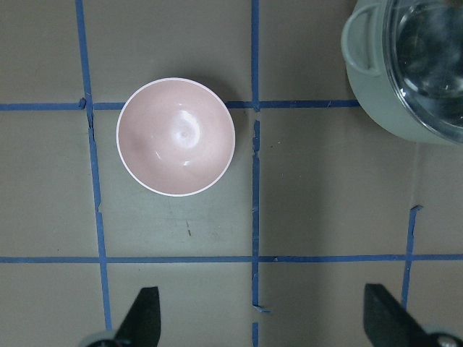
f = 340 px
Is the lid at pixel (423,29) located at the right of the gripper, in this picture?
yes
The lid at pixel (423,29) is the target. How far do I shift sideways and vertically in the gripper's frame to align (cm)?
right: 22.2 centimetres and up: 20.8 centimetres
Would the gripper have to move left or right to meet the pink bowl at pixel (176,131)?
left
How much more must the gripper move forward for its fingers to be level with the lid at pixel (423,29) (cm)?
approximately 28.2 centimetres
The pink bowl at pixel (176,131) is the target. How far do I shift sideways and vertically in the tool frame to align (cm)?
left: 9.7 centimetres and up: 8.2 centimetres
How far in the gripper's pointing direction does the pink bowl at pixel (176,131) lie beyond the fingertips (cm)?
approximately 32.9 centimetres
